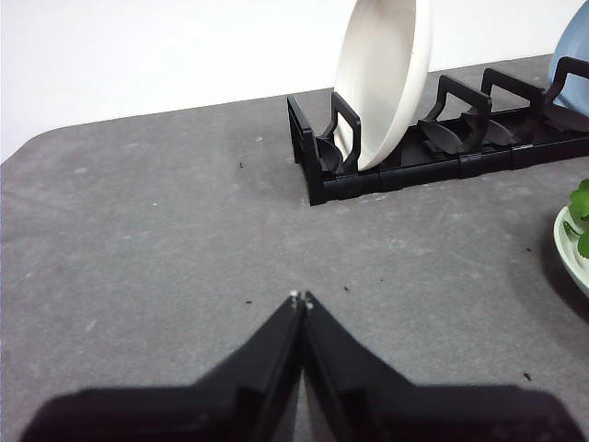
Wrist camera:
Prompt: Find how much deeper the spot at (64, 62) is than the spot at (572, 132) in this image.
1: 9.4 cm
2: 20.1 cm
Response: 2

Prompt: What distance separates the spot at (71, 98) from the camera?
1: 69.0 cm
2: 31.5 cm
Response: 1

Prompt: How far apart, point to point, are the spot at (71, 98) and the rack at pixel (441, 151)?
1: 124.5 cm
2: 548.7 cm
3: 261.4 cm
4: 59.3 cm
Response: 4

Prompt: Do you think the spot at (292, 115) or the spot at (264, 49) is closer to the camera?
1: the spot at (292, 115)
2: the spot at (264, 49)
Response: 1

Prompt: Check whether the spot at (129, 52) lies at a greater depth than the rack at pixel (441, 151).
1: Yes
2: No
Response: 1

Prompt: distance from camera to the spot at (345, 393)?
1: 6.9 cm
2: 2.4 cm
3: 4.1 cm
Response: 1

